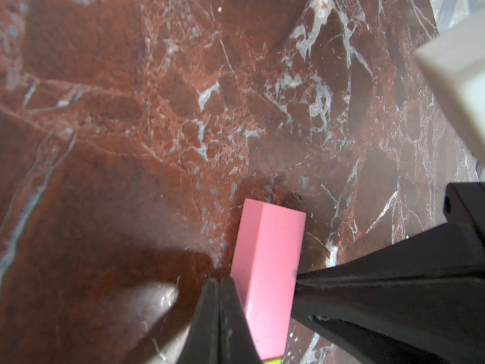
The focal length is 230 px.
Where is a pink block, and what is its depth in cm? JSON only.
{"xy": [271, 226], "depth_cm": 9.9}
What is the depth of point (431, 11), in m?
0.239
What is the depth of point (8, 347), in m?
0.065
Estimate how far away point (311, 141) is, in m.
0.136
